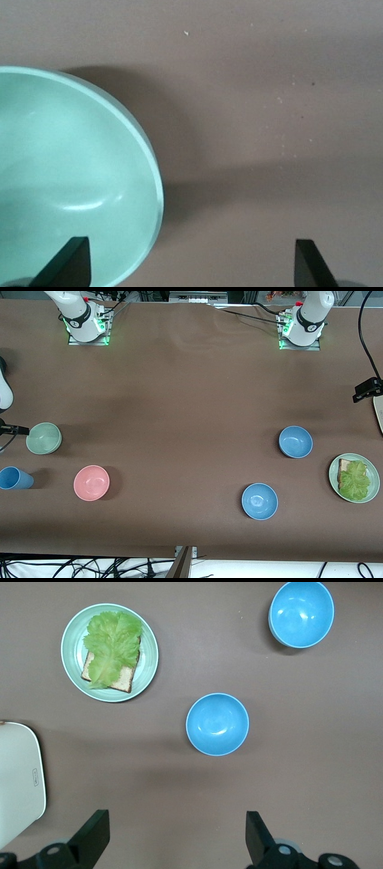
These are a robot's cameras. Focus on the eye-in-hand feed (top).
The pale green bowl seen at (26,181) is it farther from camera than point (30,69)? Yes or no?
yes
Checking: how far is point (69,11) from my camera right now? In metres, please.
about 0.204 m
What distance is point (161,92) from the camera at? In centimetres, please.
about 22.1 cm
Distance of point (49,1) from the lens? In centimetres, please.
about 20.2 cm
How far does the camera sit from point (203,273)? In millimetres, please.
about 273 mm
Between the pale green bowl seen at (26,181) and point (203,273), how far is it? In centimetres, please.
about 14.2 cm
